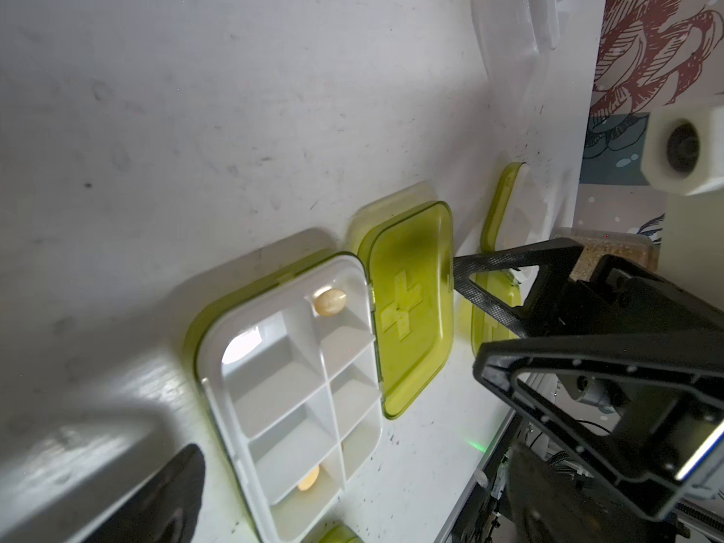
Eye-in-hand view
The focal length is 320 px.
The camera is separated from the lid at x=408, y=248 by 16 cm.
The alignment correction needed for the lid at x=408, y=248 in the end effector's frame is 3 cm right and 3 cm up.
